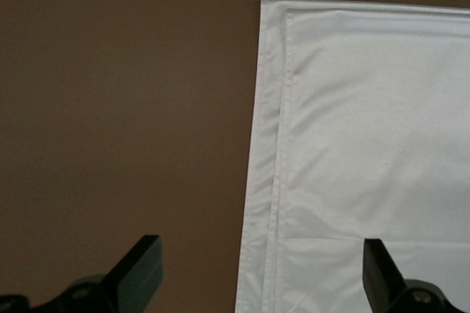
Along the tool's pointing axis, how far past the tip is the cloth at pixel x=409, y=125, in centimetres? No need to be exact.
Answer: The cloth at pixel x=409, y=125 is 36 cm ahead.
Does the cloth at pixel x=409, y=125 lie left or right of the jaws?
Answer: Hmm, right.
